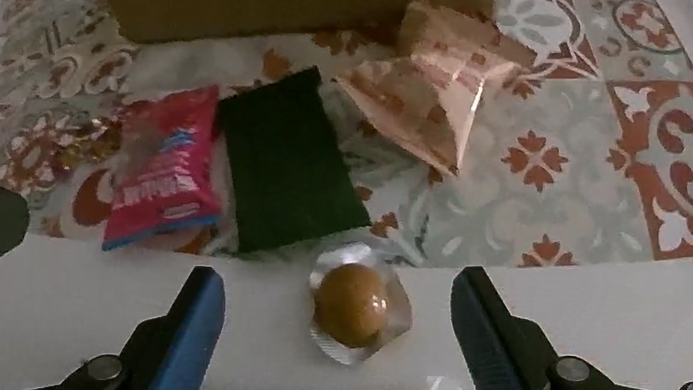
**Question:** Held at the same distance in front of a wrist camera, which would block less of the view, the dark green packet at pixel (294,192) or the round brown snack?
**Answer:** the round brown snack

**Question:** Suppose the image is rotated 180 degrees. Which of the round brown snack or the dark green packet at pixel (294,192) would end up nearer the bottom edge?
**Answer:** the dark green packet

